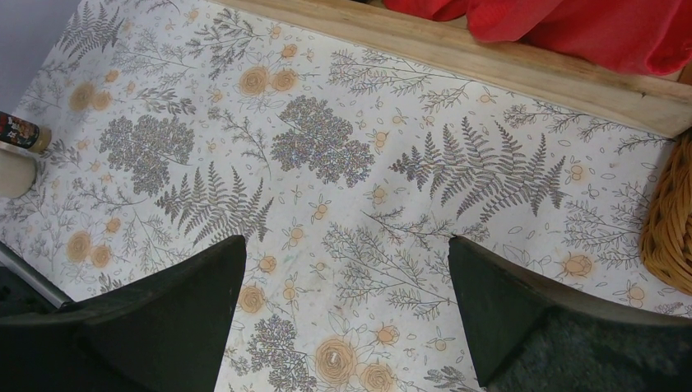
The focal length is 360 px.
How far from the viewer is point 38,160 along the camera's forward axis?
0.50 metres

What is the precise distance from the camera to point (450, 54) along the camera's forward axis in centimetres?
33.6

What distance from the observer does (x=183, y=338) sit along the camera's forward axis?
0.307ft

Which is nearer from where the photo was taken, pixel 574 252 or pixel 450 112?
pixel 574 252

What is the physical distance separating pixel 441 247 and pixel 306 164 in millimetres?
164

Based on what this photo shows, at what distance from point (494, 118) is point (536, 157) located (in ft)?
0.18

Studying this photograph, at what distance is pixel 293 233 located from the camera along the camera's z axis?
37.0cm

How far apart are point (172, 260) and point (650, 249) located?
0.45m

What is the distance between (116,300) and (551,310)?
9.5 cm

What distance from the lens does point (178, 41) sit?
484 mm

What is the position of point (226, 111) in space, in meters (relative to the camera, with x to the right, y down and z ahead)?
(-0.144, -0.102, 0.432)

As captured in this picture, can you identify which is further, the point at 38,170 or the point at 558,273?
the point at 38,170

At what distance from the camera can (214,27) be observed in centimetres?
47.2

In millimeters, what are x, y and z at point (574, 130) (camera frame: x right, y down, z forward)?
(207, -59, 320)

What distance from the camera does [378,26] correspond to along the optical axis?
0.35 metres

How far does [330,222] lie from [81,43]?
49.6cm

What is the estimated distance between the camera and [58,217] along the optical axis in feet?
1.53

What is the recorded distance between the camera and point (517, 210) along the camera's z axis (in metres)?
0.32

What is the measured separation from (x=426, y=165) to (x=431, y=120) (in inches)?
1.85

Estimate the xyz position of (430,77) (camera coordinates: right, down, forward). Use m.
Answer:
(0.088, -0.123, 0.370)

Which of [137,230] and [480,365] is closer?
[480,365]

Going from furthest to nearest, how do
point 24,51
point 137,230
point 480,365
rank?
point 24,51 > point 137,230 > point 480,365

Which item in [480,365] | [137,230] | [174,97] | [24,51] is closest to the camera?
[480,365]
